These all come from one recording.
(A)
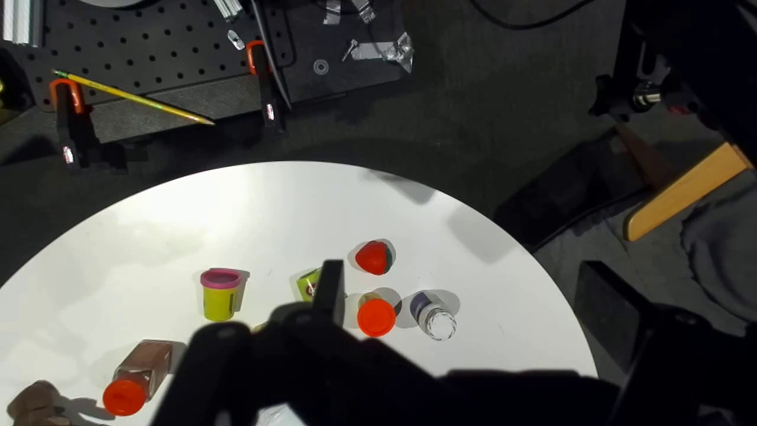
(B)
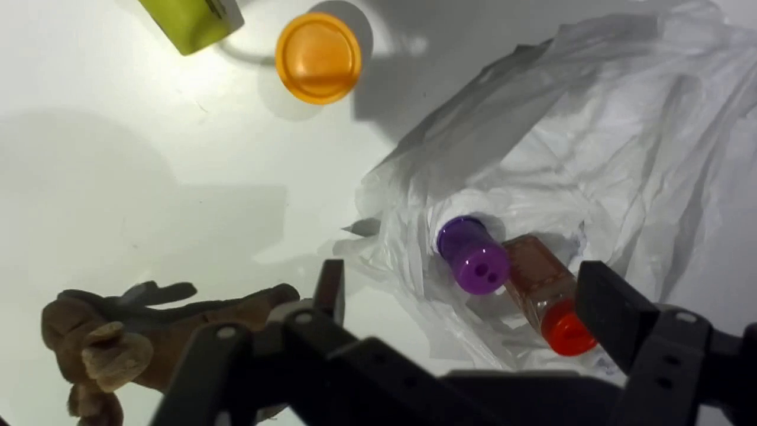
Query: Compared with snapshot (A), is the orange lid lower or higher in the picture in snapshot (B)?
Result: higher
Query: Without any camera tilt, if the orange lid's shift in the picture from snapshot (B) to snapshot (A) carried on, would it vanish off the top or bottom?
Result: bottom
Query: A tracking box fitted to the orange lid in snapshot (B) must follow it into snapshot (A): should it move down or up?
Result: down
